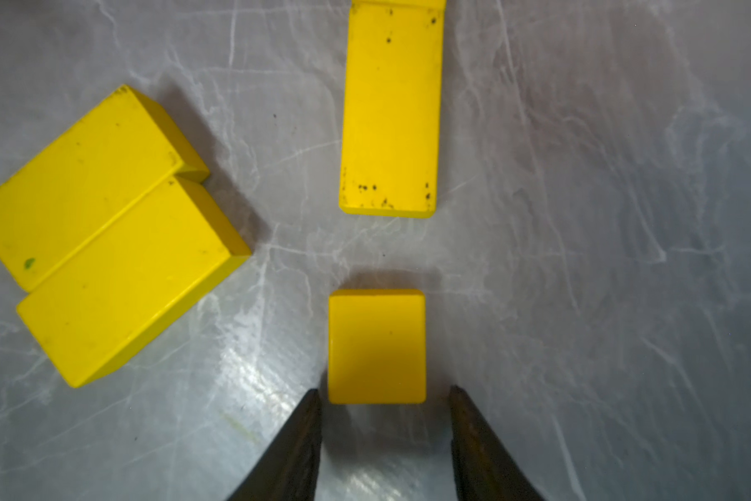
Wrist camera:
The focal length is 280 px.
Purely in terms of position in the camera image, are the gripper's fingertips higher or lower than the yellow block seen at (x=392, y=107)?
Lower
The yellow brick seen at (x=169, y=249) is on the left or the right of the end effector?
Left
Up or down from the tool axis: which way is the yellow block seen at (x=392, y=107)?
Up
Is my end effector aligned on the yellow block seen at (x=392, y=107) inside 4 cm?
No
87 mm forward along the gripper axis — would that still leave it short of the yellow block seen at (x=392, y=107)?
No
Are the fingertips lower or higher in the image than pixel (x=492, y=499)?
Higher
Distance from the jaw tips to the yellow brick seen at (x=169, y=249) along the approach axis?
~14 mm
